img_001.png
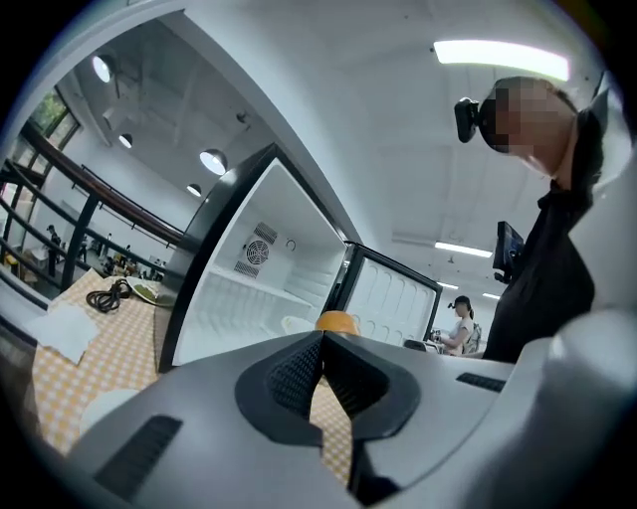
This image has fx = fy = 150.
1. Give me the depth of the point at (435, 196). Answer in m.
2.49
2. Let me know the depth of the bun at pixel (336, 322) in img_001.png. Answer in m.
0.21
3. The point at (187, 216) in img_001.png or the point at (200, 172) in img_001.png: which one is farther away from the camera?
point at (187, 216) in img_001.png
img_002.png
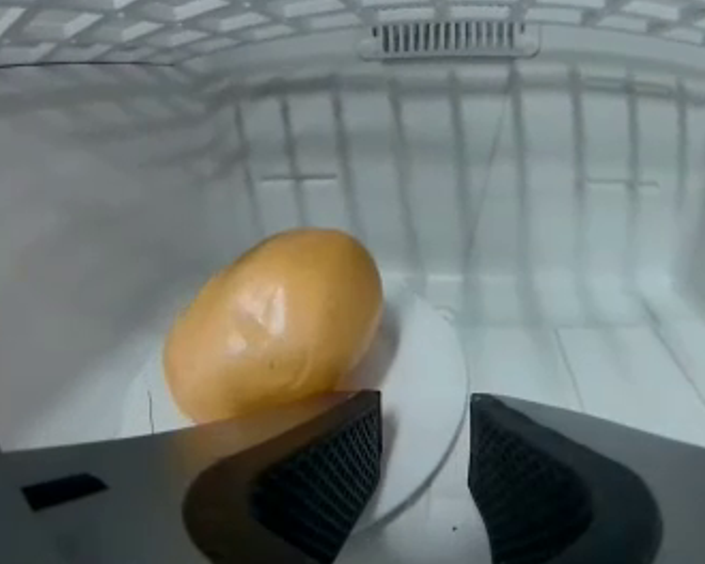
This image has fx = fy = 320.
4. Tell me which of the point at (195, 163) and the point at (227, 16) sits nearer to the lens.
point at (227, 16)
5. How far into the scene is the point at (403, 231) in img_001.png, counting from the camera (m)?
3.82
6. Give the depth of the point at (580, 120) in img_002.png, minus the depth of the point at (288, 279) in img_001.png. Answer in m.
-0.46
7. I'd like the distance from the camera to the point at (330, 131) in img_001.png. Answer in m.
1.41
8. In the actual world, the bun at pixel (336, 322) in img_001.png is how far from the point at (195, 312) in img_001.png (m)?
0.41
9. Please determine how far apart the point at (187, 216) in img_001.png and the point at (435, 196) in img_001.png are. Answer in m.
6.34
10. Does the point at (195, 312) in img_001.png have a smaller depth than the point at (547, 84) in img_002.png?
no
